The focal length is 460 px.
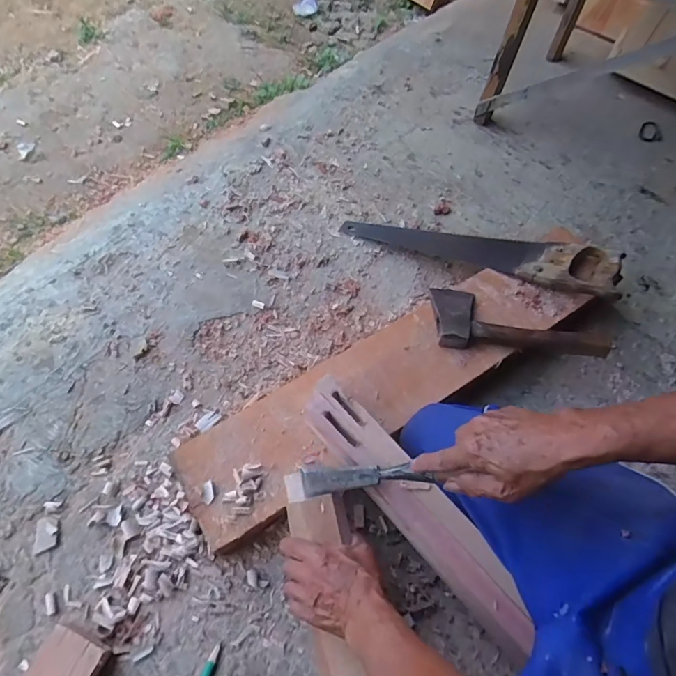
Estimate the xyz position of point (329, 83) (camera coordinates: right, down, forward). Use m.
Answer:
(-0.023, -0.683, 1.224)

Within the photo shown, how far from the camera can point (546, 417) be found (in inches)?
17.40

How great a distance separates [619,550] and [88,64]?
1.733 meters

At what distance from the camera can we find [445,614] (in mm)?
629

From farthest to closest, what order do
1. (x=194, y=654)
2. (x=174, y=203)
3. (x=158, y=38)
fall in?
(x=158, y=38) > (x=174, y=203) > (x=194, y=654)

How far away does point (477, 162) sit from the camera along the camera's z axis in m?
1.089

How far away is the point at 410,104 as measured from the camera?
1186mm

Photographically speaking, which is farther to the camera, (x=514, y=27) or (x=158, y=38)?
(x=158, y=38)

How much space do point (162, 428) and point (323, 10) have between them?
1.648 meters

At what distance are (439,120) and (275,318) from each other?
28.51 inches

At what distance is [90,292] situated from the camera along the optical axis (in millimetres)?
835

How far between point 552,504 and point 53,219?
1.133 metres

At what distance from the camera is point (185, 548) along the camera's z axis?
62.8 cm

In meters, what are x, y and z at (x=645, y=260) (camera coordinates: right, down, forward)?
(0.641, -0.162, 0.967)

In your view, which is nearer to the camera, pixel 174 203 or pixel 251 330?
pixel 251 330

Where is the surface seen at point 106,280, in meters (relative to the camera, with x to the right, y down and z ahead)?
(-0.432, -0.108, 0.850)

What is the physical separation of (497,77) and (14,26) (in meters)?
1.600

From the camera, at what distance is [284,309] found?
0.851 meters

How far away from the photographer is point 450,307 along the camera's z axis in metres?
0.773

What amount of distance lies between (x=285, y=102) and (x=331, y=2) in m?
0.825

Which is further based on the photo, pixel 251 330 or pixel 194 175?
pixel 194 175

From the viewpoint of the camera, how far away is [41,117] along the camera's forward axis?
48.38 inches

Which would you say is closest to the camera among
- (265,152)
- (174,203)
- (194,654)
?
(194,654)
